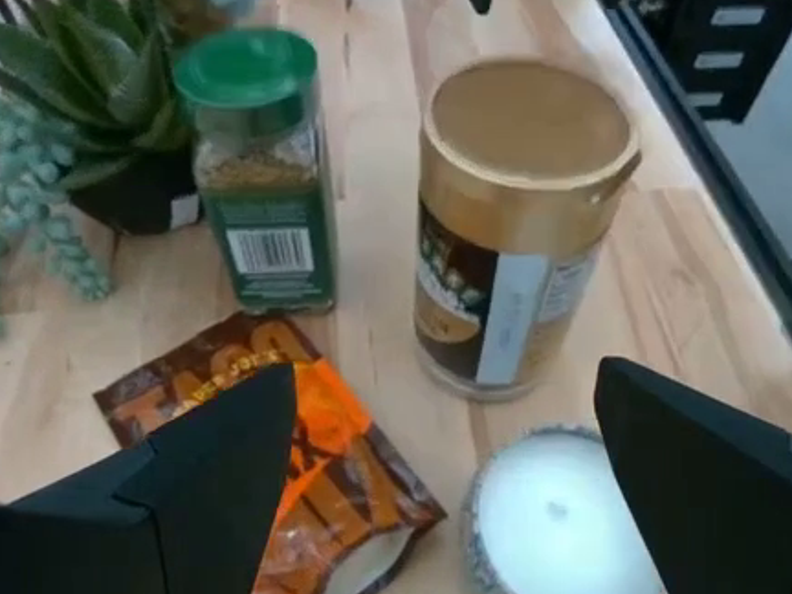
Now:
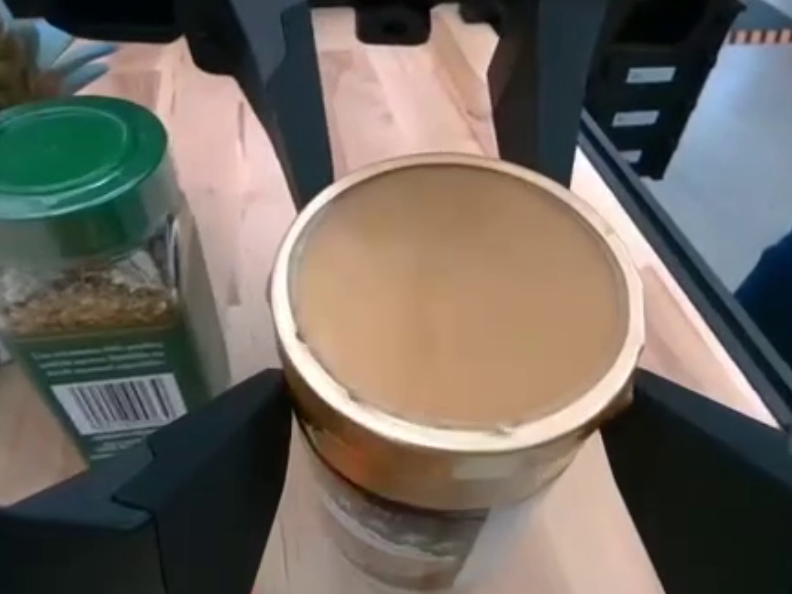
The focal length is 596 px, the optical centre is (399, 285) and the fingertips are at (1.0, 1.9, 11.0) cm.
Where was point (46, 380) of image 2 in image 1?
[224, 227]
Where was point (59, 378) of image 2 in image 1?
[233, 226]
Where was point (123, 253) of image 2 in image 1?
[285, 137]
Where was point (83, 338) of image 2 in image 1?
[252, 196]
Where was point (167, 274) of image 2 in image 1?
[310, 154]
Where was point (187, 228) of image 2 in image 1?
[323, 124]
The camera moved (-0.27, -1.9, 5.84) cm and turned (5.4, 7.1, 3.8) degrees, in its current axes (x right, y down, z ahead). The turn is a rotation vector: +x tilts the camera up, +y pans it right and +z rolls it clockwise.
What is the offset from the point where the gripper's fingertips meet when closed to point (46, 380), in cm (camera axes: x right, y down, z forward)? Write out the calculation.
Same point in image 1: (224, 227)
Lens distortion: small
Without the rotation = (224, 227) rotated by (-5.4, -7.1, -3.8) degrees = (139, 297)
Disparity in x = 139 - 46 = 93 px
Pixels from centre = 139 - 399 = -260 px
Depth = (focal length * move right - pixels from centre * move ahead) / disparity = (596 * (-0.27) - (-260) * 5.84) / 93 = (-160.92 - (-1518.4)) / 93 = 1357.48 / 93 = 14.6 cm
Right of the camera = (x - centre x) * depth / focal length = (46 - 399) * 14.6 / 596 = -8.6 cm
Down from the camera = (y - centre y) * depth / focal length = (380 - 285) * 14.6 / 596 = 2.3 cm
From the fingertips = (right, down, depth) - fingertips = (-8.6, 2.3, 14.6) - (1.0, 1.9, 11.0) = (-9.6, 0.4, 3.6) cm
Would closing now pinch that exact spot? no
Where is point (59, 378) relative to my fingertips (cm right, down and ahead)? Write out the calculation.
Same point in image 1: (233, 226)
Lens distortion: small
Without the rotation = (233, 226) rotated by (-5.4, -7.1, -3.8) degrees = (149, 295)
Disparity in x = 149 - 59 = 90 px
Pixels from centre = 149 - 399 = -250 px
Depth = (focal length * move right - pixels from centre * move ahead) / disparity = (596 * (-0.27) - (-250) * 5.84) / 90 = (-160.92 - (-1460)) / 90 = 1299.08 / 90 = 14.4 cm
Right of the camera = (x - centre x) * depth / focal length = (59 - 399) * 14.4 / 596 = -8.2 cm
Down from the camera = (y - centre y) * depth / focal length = (378 - 285) * 14.4 / 596 = 2.2 cm
From the fingertips = (right, down, depth) - fingertips = (-8.2, 2.2, 14.4) - (1.0, 1.9, 11.0) = (-9.2, 0.3, 3.4) cm
Would closing now pinch that exact spot? no
